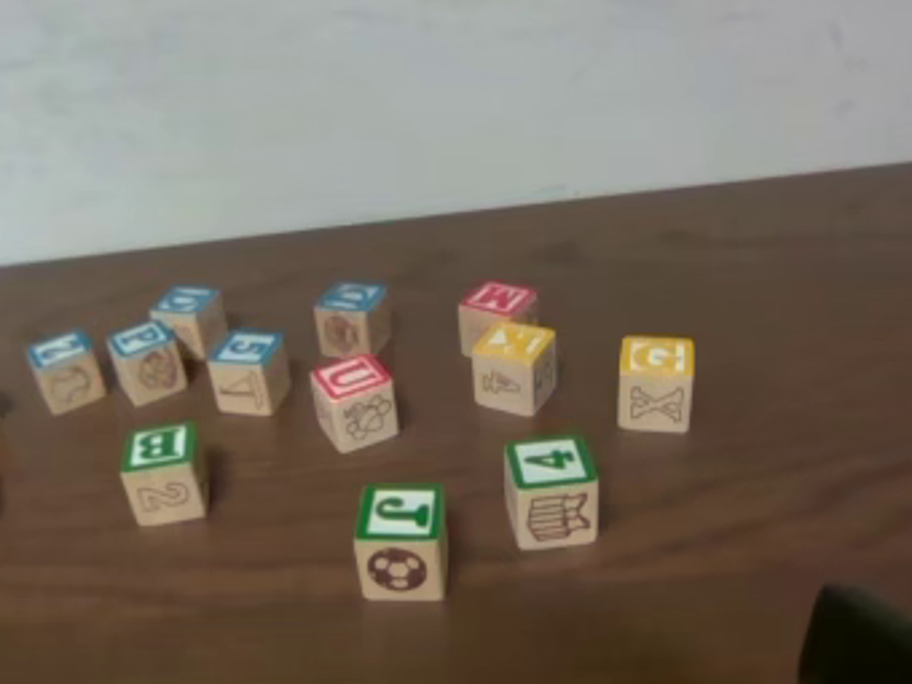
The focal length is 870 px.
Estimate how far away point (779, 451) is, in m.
0.360
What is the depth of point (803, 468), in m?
0.351
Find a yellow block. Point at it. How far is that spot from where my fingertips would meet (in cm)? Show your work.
Where the fingertips would meet: pixel (340, 679), depth ≈ 9.5 cm
Yellow block: pixel (653, 355), depth ≈ 37.7 cm
Ahead = object depth - fingertip depth = 37.7 - 9.5 = 28.2 cm
Right of the fingertips ≈ 13.5 cm
Down from the fingertips ≈ -3.7 cm
Distance = √(ahead² + right² + down²) = √(28.2² + 13.5² + (-3.7)²) = 31.5 cm
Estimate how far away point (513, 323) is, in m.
0.413
